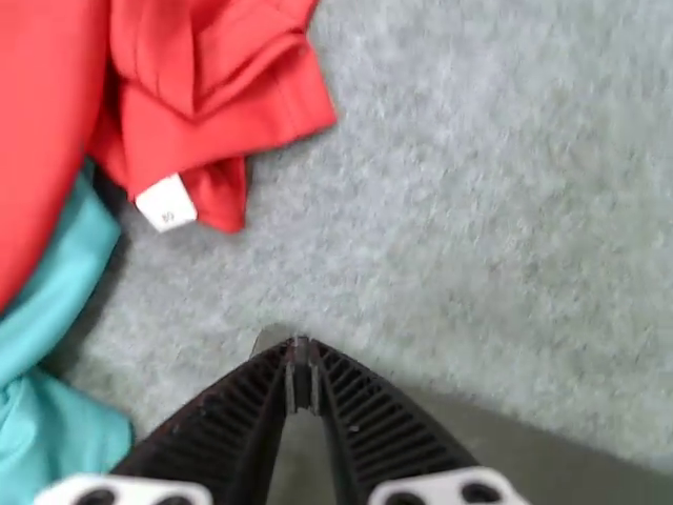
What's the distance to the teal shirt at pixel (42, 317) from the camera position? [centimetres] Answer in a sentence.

The teal shirt at pixel (42, 317) lies at roughly 17.0 centimetres from the camera.

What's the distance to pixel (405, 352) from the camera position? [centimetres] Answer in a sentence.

Pixel (405, 352) lies at roughly 19.8 centimetres from the camera.

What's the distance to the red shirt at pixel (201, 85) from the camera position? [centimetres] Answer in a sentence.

The red shirt at pixel (201, 85) lies at roughly 15.6 centimetres from the camera.

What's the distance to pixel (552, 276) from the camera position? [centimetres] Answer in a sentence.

Pixel (552, 276) lies at roughly 20.0 centimetres from the camera.

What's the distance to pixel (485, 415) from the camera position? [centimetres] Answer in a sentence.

Pixel (485, 415) lies at roughly 20.2 centimetres from the camera.

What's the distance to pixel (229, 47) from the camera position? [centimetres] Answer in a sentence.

Pixel (229, 47) lies at roughly 15.7 centimetres from the camera.

